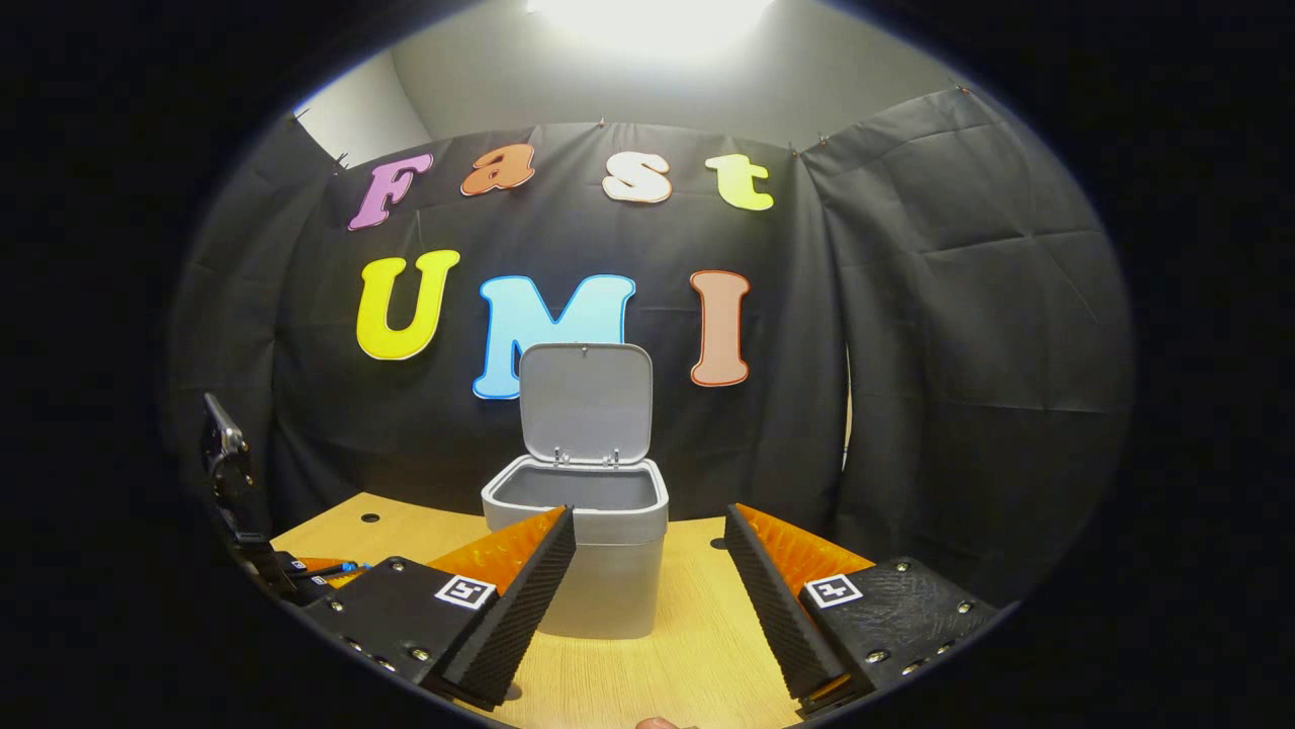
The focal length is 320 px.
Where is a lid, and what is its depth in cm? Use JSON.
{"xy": [587, 381], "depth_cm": 43.6}
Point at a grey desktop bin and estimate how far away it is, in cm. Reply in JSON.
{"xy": [587, 469], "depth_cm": 44.1}
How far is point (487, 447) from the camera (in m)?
0.635
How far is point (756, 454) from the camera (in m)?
0.777
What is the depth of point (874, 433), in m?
0.613
